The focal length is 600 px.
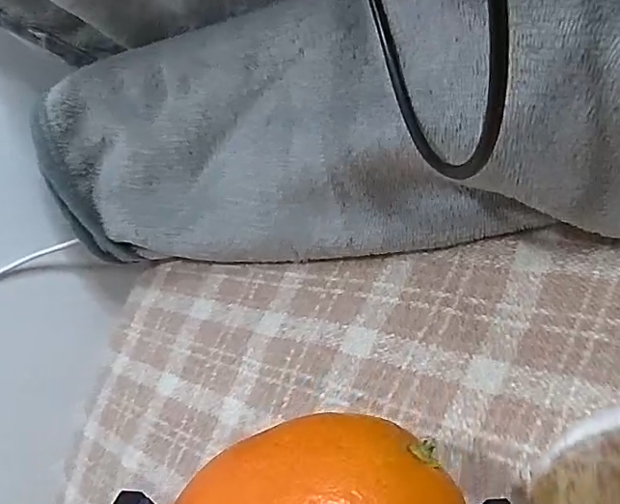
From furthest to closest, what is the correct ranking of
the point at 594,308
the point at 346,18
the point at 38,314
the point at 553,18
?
the point at 38,314, the point at 346,18, the point at 594,308, the point at 553,18

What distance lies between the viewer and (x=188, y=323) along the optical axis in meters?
0.273

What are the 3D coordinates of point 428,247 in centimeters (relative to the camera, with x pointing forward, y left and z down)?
(19.5, -3.9, -0.2)

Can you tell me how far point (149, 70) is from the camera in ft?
0.831

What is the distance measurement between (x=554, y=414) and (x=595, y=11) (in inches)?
3.96

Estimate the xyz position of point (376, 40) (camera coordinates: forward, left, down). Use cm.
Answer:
(16.8, -1.9, -6.3)

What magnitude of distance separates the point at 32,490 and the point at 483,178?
0.978 feet

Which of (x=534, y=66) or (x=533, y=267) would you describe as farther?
(x=533, y=267)

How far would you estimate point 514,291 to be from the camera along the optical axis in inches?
6.66

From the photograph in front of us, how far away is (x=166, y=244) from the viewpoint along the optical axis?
0.912ft

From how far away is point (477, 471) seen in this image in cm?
14.9

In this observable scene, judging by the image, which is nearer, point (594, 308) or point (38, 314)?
point (594, 308)

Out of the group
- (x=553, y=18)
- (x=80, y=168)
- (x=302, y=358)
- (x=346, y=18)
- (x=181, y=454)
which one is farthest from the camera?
(x=80, y=168)

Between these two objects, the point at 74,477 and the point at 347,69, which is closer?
the point at 347,69

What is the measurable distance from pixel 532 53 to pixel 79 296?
0.924ft

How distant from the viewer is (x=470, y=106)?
147 millimetres

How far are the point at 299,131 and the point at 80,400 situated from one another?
0.702ft

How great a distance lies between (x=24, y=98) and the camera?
0.980 ft

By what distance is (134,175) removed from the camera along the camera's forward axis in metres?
0.267

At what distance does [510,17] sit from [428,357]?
0.335ft

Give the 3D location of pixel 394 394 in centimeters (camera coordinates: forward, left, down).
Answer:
(18.0, -2.7, 4.4)

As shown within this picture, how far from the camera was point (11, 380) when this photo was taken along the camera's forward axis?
299 millimetres

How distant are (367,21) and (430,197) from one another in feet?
0.189
